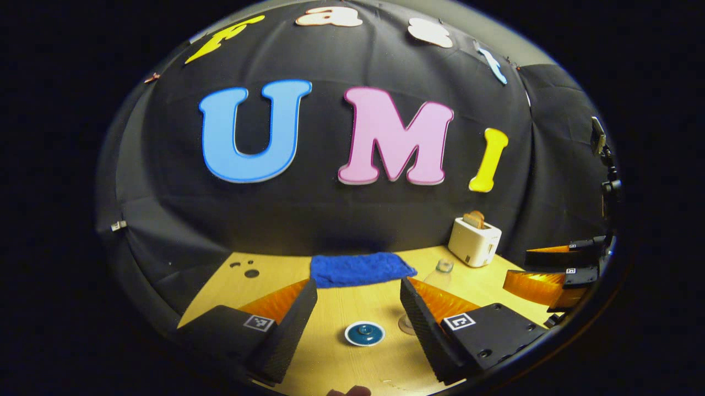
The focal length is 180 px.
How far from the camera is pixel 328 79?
369 millimetres

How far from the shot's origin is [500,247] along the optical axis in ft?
2.501

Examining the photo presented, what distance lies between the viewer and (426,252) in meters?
0.695

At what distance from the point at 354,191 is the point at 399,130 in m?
0.242

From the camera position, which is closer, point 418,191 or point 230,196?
point 230,196

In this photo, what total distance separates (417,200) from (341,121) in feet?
1.210

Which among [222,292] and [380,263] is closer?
[222,292]

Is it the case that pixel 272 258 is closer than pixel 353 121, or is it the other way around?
pixel 353 121

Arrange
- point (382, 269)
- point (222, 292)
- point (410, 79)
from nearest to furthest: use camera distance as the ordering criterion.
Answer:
point (222, 292), point (410, 79), point (382, 269)

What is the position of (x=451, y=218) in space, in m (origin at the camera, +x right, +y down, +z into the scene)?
(0.385, 0.074, 0.647)

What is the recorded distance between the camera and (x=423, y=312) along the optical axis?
0.079 meters

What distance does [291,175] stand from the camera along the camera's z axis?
1.480ft

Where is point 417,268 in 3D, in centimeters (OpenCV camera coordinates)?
(22.3, 27.5, 58.5)

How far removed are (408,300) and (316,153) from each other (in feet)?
1.406

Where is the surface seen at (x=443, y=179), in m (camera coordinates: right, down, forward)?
(0.293, -0.086, 0.552)

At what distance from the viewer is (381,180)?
0.516 meters

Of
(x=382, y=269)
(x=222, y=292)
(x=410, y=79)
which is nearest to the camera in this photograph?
(x=222, y=292)

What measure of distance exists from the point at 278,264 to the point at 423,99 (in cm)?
79.5

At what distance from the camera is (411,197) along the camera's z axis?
563 mm

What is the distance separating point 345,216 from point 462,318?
498 millimetres

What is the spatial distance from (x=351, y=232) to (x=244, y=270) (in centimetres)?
41.2

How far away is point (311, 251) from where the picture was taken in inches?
23.81

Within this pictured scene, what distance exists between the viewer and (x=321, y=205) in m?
0.514
